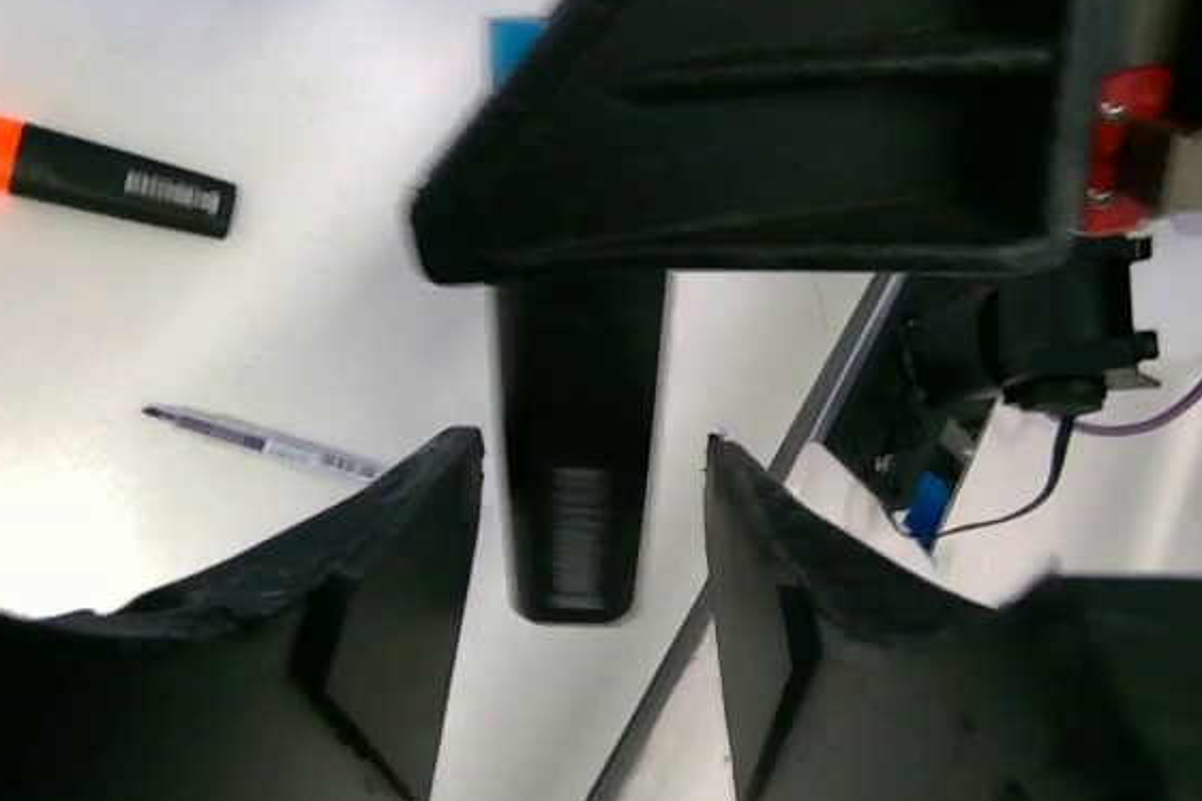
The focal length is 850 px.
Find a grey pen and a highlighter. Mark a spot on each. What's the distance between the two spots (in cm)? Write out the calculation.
Grey pen: pixel (301, 452), depth ≈ 34.4 cm
Highlighter: pixel (24, 159), depth ≈ 29.8 cm
Gap in the image plane ≈ 13.7 cm
Depth gap = 34.4 - 29.8 = 4.6 cm
Total distance = √(gap in the image plane² + depth gap²) = √(13.7² + 4.6²) = 14.5 cm
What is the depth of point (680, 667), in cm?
41.8
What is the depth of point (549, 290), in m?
0.111
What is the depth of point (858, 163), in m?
0.102
